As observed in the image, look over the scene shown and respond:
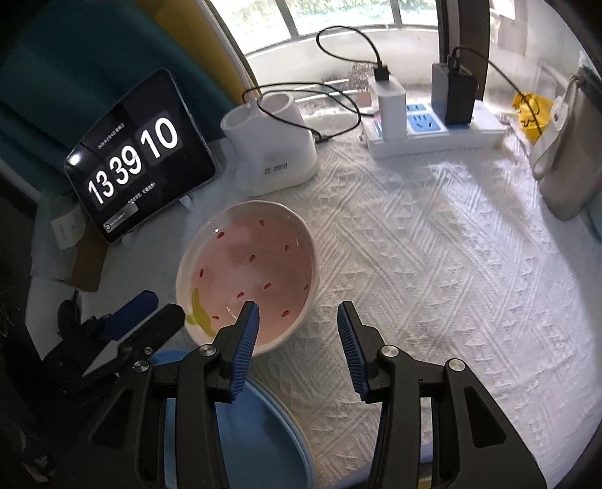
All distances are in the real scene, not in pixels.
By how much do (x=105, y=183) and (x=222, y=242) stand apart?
250 millimetres

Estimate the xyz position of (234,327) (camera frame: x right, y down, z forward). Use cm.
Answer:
(-2.8, 3.6, 9.5)

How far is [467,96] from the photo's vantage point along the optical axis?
0.499ft

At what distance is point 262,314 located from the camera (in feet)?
0.644

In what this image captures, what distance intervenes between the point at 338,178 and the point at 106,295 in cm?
39.9

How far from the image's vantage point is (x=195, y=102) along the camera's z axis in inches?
9.46

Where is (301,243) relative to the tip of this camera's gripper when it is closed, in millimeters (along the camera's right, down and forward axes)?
(2, -38, 45)

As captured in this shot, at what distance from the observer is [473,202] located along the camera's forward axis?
0.589 feet

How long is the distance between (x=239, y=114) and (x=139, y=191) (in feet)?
0.597

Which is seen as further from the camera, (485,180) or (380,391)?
(485,180)

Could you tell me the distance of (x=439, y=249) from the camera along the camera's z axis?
17.6 centimetres

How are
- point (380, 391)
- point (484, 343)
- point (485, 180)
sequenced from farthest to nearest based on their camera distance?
point (485, 180), point (484, 343), point (380, 391)

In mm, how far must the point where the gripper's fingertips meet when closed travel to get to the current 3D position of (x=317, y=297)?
68

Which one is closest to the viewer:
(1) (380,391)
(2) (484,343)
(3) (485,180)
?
(1) (380,391)

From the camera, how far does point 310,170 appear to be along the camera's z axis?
246mm

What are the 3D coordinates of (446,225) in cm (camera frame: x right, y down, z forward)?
(13.7, -1.8, 18.2)

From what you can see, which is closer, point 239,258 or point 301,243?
point 301,243

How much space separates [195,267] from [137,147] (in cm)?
20.7

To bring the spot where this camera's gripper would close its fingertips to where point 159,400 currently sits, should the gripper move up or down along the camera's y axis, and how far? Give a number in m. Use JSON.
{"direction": "down", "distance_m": 0.021}

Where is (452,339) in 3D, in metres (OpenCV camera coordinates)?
(0.123, 0.074, 0.143)

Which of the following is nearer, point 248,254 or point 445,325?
point 445,325

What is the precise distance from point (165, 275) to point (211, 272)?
0.104 m

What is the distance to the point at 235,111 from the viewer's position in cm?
23.9

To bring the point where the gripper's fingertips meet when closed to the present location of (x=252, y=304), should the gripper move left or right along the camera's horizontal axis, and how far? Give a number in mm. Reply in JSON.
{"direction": "left", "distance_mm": 24}

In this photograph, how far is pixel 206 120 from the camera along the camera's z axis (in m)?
0.271

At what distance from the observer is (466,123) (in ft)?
0.602

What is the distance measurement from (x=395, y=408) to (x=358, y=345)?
1.37 inches
